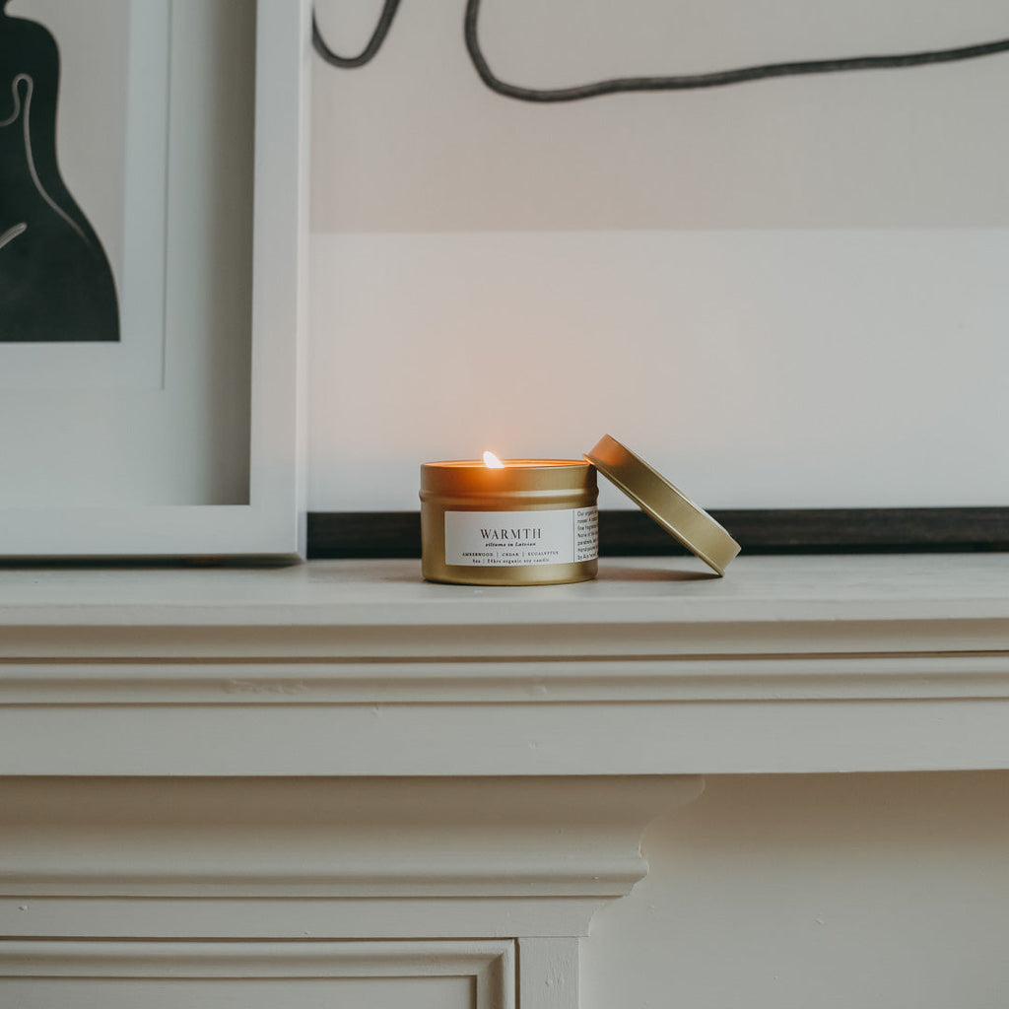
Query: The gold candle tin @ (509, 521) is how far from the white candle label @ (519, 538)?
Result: About 0.3 in.
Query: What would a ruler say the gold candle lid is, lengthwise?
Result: About 3.1 in.
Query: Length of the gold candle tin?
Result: About 3.0 in.
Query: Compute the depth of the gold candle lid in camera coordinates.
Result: About 23.4 in.
